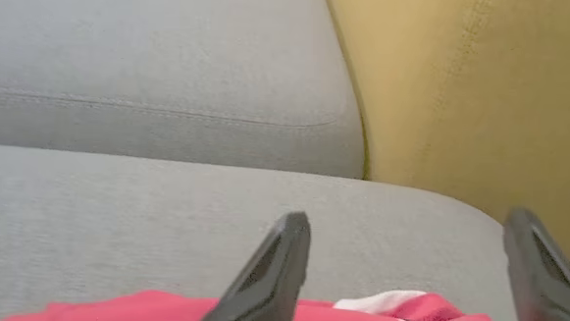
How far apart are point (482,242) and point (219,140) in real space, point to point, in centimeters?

Approximately 26.6 centimeters.

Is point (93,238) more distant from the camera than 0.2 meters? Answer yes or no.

Yes.

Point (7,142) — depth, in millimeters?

Approximately 469 millimeters.

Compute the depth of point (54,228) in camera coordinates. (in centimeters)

Approximately 29.4 centimeters.

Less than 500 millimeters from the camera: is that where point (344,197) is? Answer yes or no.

Yes.

